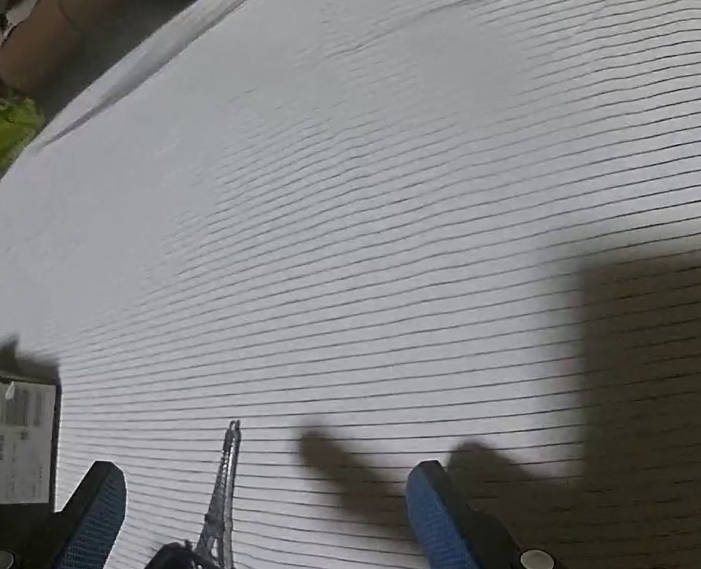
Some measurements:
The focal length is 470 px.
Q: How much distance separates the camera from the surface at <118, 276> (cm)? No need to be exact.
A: 26 cm
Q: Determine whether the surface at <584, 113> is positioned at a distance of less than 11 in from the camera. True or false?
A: True
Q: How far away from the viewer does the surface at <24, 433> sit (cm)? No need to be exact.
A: 26 cm
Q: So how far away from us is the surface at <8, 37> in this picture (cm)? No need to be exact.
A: 75 cm
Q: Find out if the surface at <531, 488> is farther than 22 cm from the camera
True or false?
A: False
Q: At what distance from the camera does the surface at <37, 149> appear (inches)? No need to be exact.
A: 15 in
